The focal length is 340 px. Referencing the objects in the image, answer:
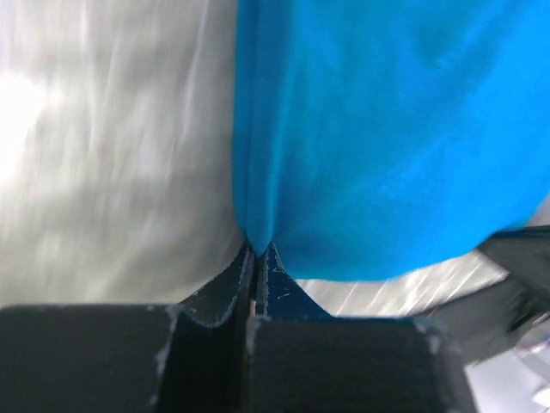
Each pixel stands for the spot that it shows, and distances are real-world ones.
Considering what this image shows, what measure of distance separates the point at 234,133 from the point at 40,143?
0.060 metres

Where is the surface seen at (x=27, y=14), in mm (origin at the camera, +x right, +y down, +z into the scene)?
(-62, -49, 84)

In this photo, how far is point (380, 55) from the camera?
0.409 feet

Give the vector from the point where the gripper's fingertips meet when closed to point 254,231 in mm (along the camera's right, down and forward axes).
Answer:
(-2, -8, -10)

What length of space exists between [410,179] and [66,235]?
148 millimetres

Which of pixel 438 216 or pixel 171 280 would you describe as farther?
pixel 438 216

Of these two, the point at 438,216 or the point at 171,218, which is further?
the point at 438,216

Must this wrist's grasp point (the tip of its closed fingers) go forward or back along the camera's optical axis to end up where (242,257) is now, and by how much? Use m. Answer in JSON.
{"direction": "back", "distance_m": 0.029}

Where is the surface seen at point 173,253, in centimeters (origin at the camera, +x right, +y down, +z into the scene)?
(-4.2, 1.8, 13.9)

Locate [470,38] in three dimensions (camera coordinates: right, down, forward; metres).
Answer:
(0.079, -0.068, 0.133)

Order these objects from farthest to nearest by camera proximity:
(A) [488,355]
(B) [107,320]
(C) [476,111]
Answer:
(A) [488,355] → (C) [476,111] → (B) [107,320]

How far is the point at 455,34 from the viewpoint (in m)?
0.130

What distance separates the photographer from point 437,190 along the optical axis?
17.4 centimetres

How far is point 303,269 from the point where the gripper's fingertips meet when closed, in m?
0.031

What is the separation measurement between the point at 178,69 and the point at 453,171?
0.141 m

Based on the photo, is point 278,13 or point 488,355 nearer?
point 278,13

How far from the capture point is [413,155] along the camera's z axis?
0.154m

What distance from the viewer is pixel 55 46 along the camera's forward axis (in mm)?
90

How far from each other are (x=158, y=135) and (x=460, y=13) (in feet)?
0.396

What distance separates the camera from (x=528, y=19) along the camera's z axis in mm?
138

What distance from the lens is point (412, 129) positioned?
14.7cm

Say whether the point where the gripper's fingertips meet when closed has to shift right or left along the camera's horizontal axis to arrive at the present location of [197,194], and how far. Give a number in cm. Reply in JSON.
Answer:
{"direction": "left", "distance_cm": 2.3}

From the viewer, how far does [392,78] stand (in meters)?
0.131

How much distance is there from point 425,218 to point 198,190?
4.83 inches

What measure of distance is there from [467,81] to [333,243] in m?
0.092

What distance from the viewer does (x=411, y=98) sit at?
5.47 inches

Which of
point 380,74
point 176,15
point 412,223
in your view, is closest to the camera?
point 176,15
